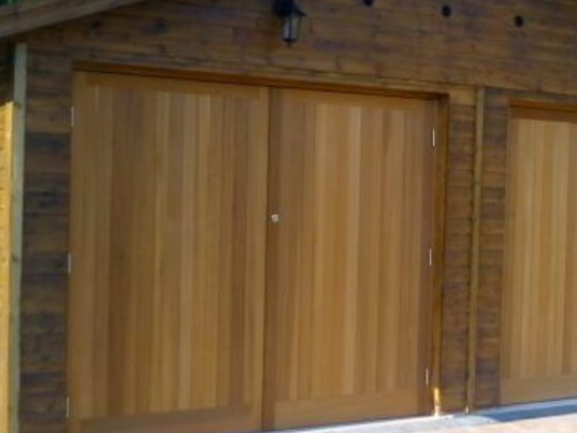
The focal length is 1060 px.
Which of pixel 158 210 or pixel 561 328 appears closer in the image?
pixel 158 210

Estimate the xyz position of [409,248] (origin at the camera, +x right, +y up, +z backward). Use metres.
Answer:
(0.88, -0.23, -7.67)

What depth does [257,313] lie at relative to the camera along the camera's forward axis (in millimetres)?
7067

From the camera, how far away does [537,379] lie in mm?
8235

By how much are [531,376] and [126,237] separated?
11.4 ft

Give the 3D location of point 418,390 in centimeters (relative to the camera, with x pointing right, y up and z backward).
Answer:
(95, -127, -772)

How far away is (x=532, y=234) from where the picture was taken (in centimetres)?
820

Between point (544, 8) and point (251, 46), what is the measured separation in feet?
8.31

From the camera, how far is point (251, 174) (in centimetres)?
703

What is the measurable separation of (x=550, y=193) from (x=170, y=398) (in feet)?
11.3

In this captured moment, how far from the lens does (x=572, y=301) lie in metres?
8.39

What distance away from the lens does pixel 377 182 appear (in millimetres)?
7519

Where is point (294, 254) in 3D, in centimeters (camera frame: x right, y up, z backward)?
(4, -26, -721)

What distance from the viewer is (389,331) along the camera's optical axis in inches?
299

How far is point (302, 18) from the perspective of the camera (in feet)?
23.0

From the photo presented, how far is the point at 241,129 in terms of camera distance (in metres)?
6.99

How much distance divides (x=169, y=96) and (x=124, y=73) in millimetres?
322

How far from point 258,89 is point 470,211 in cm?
188

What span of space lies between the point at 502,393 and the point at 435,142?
200 centimetres

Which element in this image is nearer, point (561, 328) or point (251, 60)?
point (251, 60)
